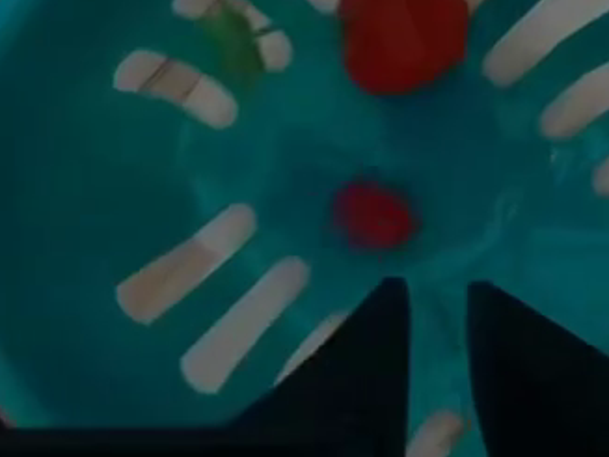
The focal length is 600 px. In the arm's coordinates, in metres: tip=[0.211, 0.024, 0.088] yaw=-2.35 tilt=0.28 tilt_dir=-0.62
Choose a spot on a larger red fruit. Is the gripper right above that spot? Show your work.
Larger red fruit: at (405, 10)
Going straight down, the gripper lands at: (425, 242)
Offset right in the image: about -0.007 m
Offset up in the image: about 0.073 m
Image right, in the arm's axes = (cos(yaw), sin(yaw)) = (cos(-2.35), sin(-2.35)) = (-0.703, -0.711)
Image up, in the arm's axes = (-sin(yaw), cos(yaw)) = (0.711, -0.703)
Move = offset right * image right + offset up * image up = -0.007 * (-0.703, -0.711) + 0.073 * (0.711, -0.703) = (0.057, -0.046) m
Target = tip + move = (0.211, 0.024) + (0.057, -0.046) = (0.268, -0.022) m
Length of the move = sqrt(0.057^2 + (-0.046)^2) = 0.073 m
Lined up (within 0.02 m)? 0.073 >= 0.02, so no
